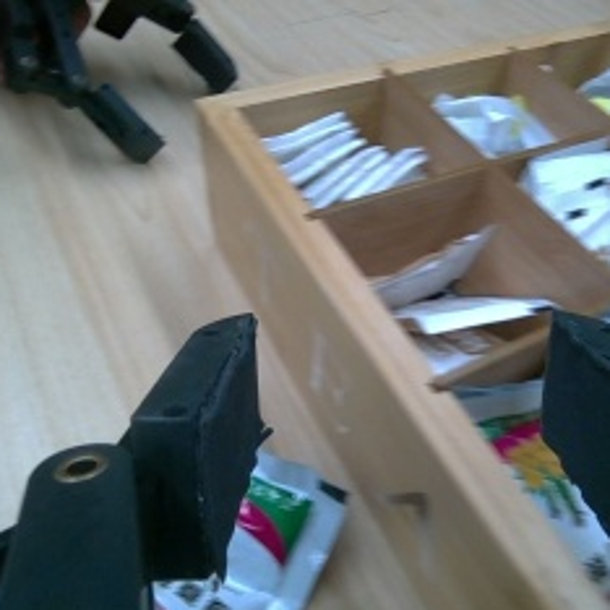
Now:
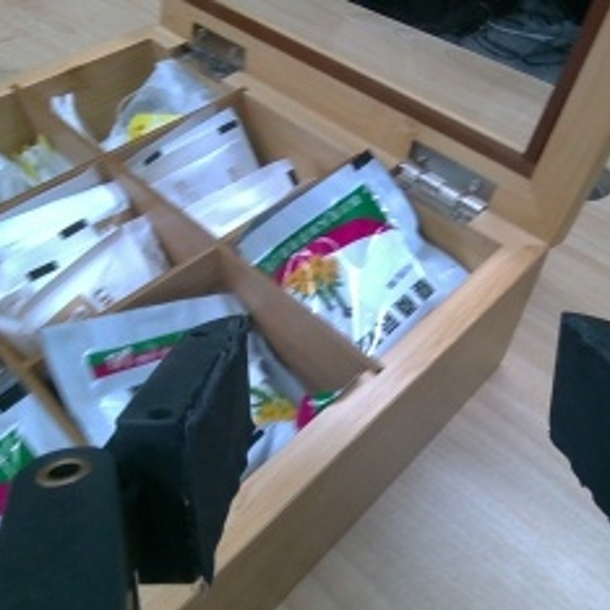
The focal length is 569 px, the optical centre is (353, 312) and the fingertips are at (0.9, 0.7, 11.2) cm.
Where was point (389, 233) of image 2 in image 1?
out of view
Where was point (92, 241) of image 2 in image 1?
out of view
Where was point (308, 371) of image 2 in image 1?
out of view
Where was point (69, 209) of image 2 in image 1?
[589, 166]
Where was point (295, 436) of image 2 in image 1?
out of view
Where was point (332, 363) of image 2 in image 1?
out of view
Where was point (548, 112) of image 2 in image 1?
out of view
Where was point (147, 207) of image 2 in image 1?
out of view
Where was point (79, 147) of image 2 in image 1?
[578, 113]
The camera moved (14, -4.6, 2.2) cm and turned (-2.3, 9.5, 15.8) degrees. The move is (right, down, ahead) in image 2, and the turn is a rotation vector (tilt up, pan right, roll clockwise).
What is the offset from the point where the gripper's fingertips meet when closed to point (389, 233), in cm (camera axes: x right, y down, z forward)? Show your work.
Same point in image 1: out of view, so can't triangulate
Estimated depth: about 21.2 cm
Right of the camera = (x - centre x) * depth / focal length = (389 - 353) * 21.2 / 569 = 1.3 cm
Down from the camera = (y - centre y) * depth / focal length = (233 - 312) * 21.2 / 569 = -2.9 cm
Offset = (right, down, depth) - fingertips = (1.3, -2.9, 21.2) - (0.9, 0.7, 11.2) = (0.4, -3.6, 10.0) cm
Between the fingers? no
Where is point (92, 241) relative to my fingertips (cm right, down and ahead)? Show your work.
Same point in image 1: out of view, so can't triangulate
Estimated depth: about 20.6 cm
Right of the camera = (x - centre x) * depth / focal length = (92 - 353) * 20.6 / 569 = -9.4 cm
Down from the camera = (y - centre y) * depth / focal length = (241 - 312) * 20.6 / 569 = -2.6 cm
Offset = (right, down, depth) - fingertips = (-9.4, -2.6, 20.6) - (0.9, 0.7, 11.2) = (-10.3, -3.3, 9.4) cm
Between the fingers? no
